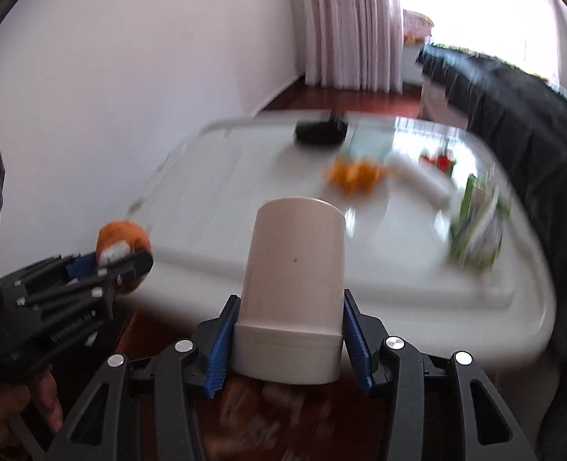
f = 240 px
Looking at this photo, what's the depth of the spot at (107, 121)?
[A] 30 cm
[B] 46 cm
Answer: [B]
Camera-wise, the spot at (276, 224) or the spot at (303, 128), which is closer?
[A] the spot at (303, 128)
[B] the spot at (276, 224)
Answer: [B]
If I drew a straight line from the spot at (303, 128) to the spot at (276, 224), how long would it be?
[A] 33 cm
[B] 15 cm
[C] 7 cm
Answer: [A]
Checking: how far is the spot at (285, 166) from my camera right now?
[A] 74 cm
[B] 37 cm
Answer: [B]
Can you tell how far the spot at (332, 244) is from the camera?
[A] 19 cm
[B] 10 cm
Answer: [B]
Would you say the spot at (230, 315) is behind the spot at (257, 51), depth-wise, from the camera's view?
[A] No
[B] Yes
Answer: [A]
